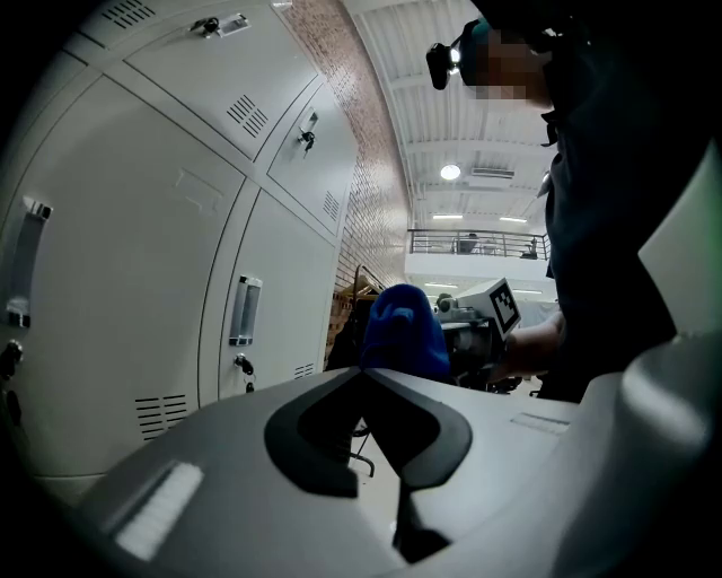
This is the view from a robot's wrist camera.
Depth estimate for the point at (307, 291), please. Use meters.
~0.37m

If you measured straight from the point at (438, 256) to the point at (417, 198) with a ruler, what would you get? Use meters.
~1.93m

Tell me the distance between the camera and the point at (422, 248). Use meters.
~4.86m

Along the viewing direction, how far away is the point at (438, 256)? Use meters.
~4.45m

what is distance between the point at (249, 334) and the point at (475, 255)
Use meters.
~5.03m

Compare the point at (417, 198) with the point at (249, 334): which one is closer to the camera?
the point at (249, 334)

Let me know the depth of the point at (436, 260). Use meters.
~4.47m

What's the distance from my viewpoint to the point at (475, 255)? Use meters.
~4.00m

